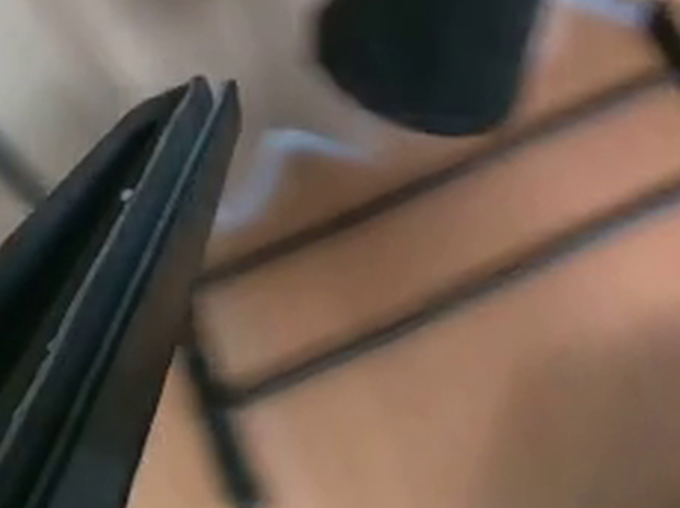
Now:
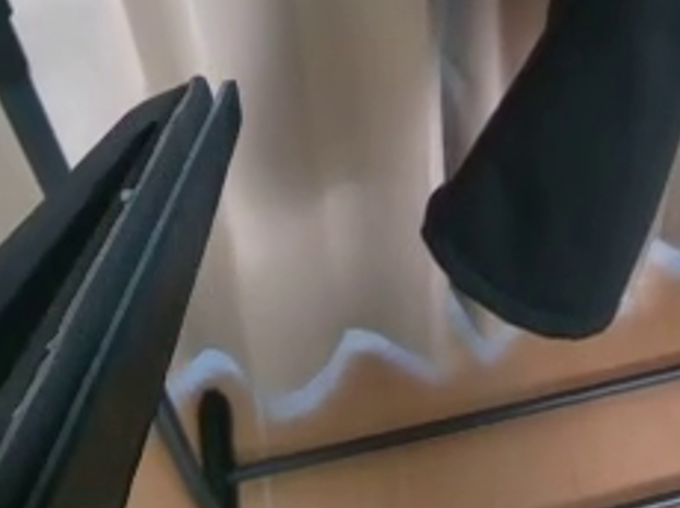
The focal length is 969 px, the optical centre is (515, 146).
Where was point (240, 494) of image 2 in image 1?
[204, 307]
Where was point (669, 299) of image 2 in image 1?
[579, 37]
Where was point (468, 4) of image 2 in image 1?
out of view
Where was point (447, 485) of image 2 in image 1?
[398, 257]
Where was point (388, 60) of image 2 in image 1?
out of view
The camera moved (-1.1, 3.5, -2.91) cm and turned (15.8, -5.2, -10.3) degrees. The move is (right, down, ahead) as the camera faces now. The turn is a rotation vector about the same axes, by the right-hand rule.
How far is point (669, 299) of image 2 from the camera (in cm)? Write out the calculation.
In image 1: (579, 37)
Lens distortion: small
Without the rotation = (579, 37) rotated by (-15.8, 5.2, 10.3) degrees = (664, 327)
Disparity in y = 327 − 299 = 28 px
Pixels from centre = 327 − 146 = 181 px
Depth = (focal length × move down − pixels from centre × move ahead) ÷ disparity = (969 × 3.5 − 181 × (-2.91)) ÷ 28 = (3391.5 − (-526.71)) ÷ 28 = 3918.21 ÷ 28 = 139.9 cm
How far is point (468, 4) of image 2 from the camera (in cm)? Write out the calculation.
In image 1: out of view, so can't triangulate
Depth by eye ≈ 92.6 cm
